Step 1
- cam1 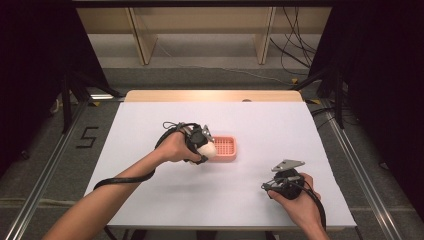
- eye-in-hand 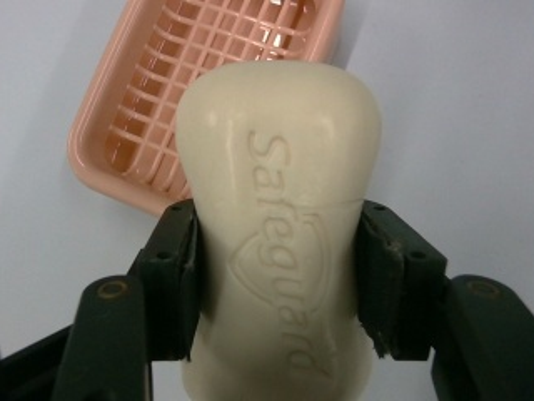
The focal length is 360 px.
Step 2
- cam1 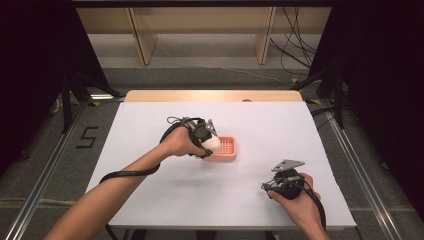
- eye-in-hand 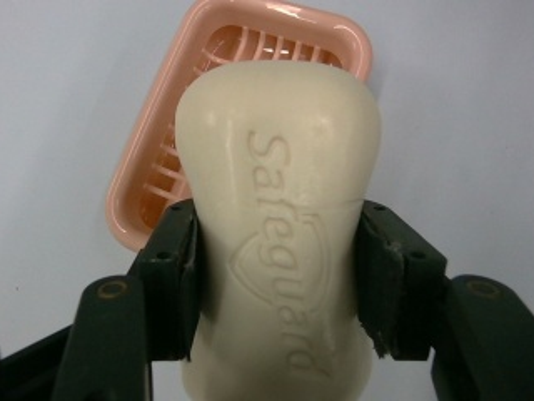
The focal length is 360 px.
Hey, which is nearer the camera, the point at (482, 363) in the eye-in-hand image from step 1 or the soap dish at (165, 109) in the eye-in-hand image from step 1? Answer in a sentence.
Out of the point at (482, 363) in the eye-in-hand image from step 1 and the soap dish at (165, 109) in the eye-in-hand image from step 1, closest to the camera is the point at (482, 363) in the eye-in-hand image from step 1.
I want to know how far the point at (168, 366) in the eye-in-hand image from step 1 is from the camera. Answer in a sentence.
Relative to the camera, the point at (168, 366) in the eye-in-hand image from step 1 sits at a depth of 16.2 cm.
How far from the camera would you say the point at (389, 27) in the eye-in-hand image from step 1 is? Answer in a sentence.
The point at (389, 27) in the eye-in-hand image from step 1 is at a depth of 17.5 cm.
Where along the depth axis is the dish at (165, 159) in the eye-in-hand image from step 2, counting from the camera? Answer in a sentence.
The camera is separated from the dish at (165, 159) in the eye-in-hand image from step 2 by 17.0 cm.
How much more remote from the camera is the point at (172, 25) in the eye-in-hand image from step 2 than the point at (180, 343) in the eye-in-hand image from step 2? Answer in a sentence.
The extra depth of the point at (172, 25) in the eye-in-hand image from step 2 over the point at (180, 343) in the eye-in-hand image from step 2 is 12.9 cm.
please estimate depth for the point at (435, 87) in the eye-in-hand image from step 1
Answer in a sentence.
Relative to the camera, the point at (435, 87) in the eye-in-hand image from step 1 sits at a depth of 17.1 cm.
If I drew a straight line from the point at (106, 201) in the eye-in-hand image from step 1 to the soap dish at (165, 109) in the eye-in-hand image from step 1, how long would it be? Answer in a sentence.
The estimated distance from the soap dish at (165, 109) in the eye-in-hand image from step 1 to the point at (106, 201) in the eye-in-hand image from step 1 is 5.5 cm.
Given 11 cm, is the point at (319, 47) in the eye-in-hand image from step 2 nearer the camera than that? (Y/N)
N
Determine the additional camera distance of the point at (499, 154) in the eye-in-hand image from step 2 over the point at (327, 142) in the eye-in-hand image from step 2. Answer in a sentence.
Relative to the camera, the point at (499, 154) in the eye-in-hand image from step 2 is deeper than the point at (327, 142) in the eye-in-hand image from step 2 by 9.8 cm.
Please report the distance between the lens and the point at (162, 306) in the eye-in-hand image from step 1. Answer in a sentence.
From the lens, the point at (162, 306) in the eye-in-hand image from step 1 is about 7.0 cm away.
